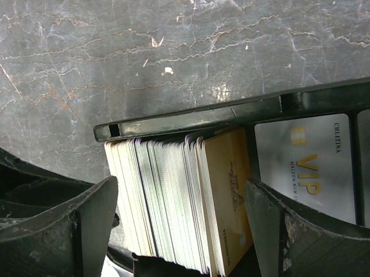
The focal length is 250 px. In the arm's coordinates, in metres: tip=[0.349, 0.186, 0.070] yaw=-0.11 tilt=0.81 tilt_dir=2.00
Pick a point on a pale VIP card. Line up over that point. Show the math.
Pale VIP card: pixel (306, 167)
Where the gripper would land: (181, 181)
Gap right in the picture ≈ 0.066 m
Gap up in the picture ≈ 0.004 m
Picture right, in the arm's axes = (cos(yaw), sin(yaw)) = (cos(-0.11), sin(-0.11)) = (0.994, -0.110)
Picture up, in the arm's axes = (-sin(yaw), cos(yaw)) = (0.110, 0.994)
Move = gap right × picture right + gap up × picture up = 0.066 × (0.994, -0.110) + 0.004 × (0.110, 0.994) = (0.066, -0.003) m
Target = tip + move = (0.349, 0.186) + (0.066, -0.003) = (0.415, 0.183) m
Length of the move = √(0.066² + (-0.003)²) = 0.066 m
Lined up to begin with (within 0.02 m)? 0.066 ≥ 0.02, so no
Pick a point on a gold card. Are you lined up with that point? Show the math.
Gold card: pixel (229, 190)
Where the gripper would land: (181, 181)
Gap right in the picture ≈ 0.025 m
Gap up in the picture ≈ -0.007 m
Picture right, in the arm's axes = (cos(yaw), sin(yaw)) = (cos(-0.11), sin(-0.11)) = (0.994, -0.110)
Picture up, in the arm's axes = (-sin(yaw), cos(yaw)) = (0.110, 0.994)
Move = gap right × picture right + gap up × picture up = 0.025 × (0.994, -0.110) + (-0.007) × (0.110, 0.994) = (0.024, -0.010) m
Target = tip + move = (0.349, 0.186) + (0.024, -0.010) = (0.373, 0.176) m
Length of the move = √(0.024² + (-0.010)²) = 0.026 m
Lined up (within 0.02 m)? 0.026 ≥ 0.02, so no
